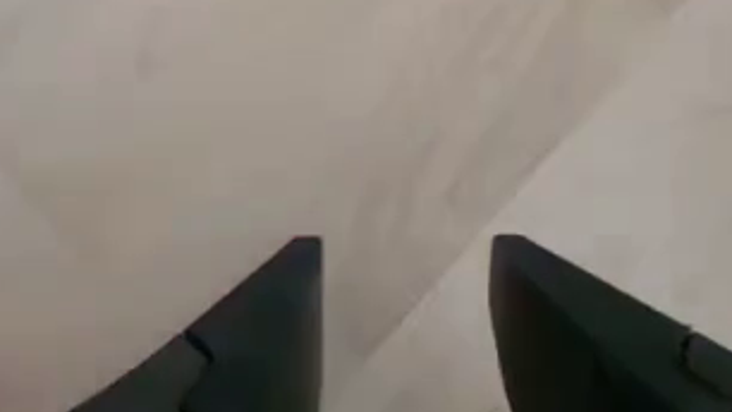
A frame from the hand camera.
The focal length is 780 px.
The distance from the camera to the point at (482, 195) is 6 inches.
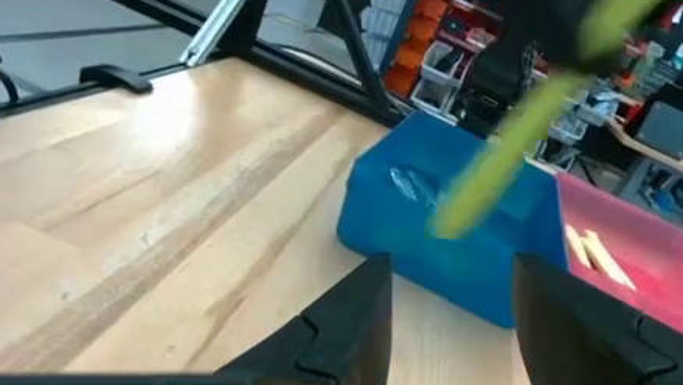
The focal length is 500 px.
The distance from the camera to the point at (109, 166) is 16 inches.
